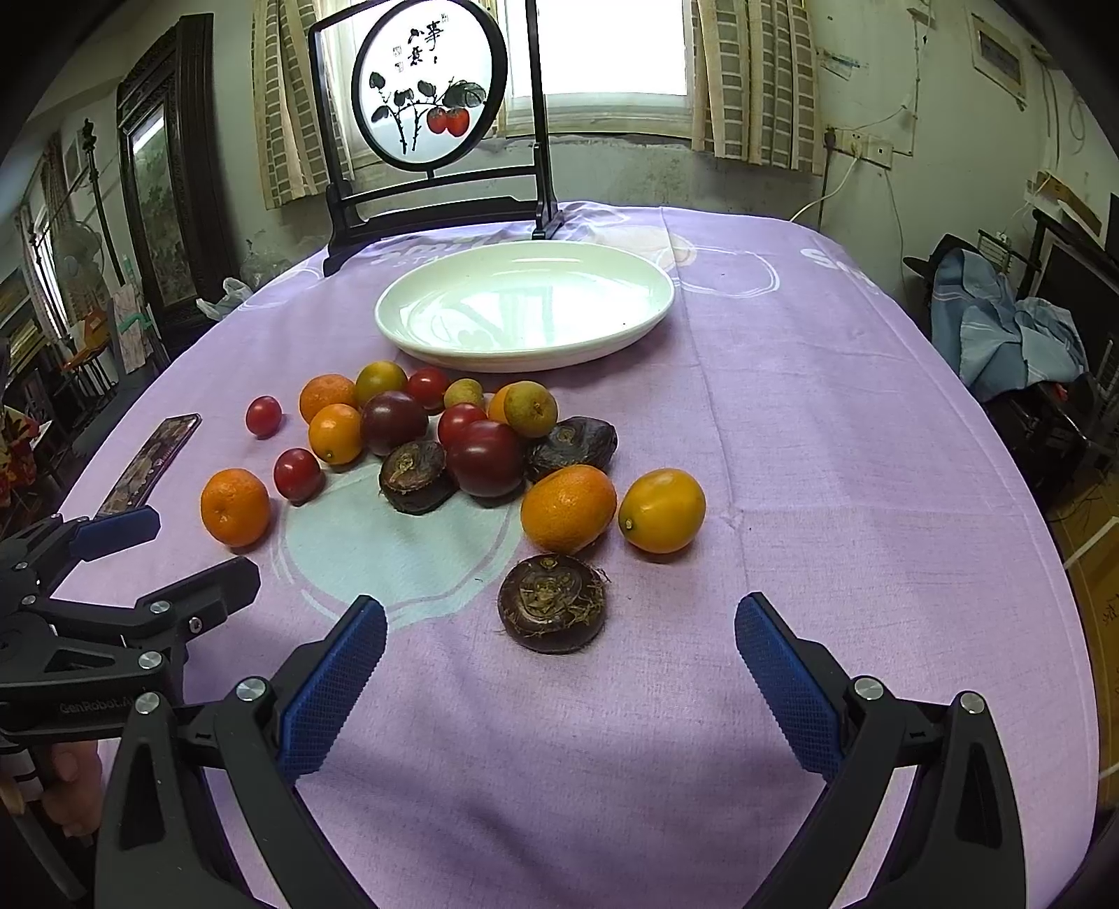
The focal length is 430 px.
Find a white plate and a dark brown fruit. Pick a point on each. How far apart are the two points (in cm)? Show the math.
White plate: at (526, 304), depth ≈ 36.8 cm
Dark brown fruit: at (553, 598), depth ≈ 15.7 cm
Offset across the image ≈ 20.3 cm
Depth offset = 36.8 − 15.7 = 21.1 cm
Distance = √(offset across the image² + depth offset²) = √(20.3² + 21.1²) = 29.3 cm
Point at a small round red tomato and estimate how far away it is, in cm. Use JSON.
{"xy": [266, 412], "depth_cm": 26.3}
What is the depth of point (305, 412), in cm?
25.2
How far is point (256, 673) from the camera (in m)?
0.15
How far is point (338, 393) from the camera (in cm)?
25.5
